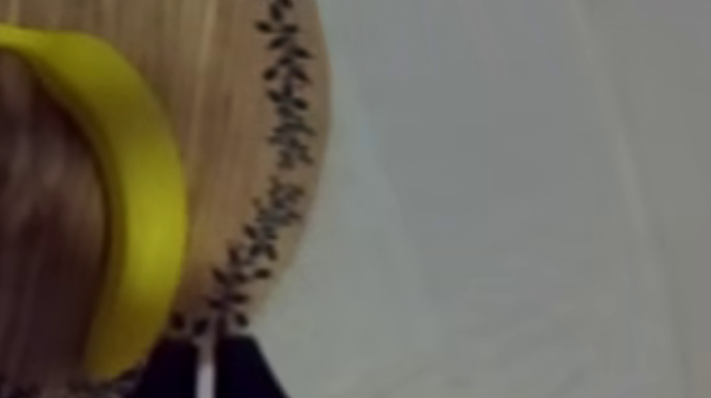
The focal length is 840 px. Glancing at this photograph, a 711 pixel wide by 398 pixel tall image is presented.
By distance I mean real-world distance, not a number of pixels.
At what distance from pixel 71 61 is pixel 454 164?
203 mm

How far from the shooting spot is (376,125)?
15.94 inches

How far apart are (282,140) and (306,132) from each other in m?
0.012

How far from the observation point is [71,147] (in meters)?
0.326

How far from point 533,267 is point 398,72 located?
0.429 ft

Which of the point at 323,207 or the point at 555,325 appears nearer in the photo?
the point at 323,207

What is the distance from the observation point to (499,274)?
1.434 ft

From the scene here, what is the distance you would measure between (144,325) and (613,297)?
295 mm

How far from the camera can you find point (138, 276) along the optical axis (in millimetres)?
300

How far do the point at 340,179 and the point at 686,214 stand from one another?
0.772ft

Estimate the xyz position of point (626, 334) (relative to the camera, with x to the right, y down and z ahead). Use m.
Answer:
(0.166, 0.081, 0.487)

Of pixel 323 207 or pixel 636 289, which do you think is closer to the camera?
pixel 323 207

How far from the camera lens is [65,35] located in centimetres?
30.9

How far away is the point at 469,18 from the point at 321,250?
0.154 meters

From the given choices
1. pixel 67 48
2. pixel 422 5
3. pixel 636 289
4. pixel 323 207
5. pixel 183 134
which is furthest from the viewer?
pixel 636 289

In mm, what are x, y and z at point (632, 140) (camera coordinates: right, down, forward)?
(173, -36, 499)

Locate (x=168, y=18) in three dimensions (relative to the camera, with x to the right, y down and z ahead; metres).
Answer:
(-0.080, -0.079, 0.350)

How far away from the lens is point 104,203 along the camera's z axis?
32.9 centimetres

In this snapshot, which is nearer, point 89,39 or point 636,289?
point 89,39

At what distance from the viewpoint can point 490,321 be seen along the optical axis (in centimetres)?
43.2

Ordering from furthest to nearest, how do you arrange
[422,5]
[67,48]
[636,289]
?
[636,289], [422,5], [67,48]

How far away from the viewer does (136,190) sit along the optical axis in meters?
0.303

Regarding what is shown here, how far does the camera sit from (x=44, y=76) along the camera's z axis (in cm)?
31.1
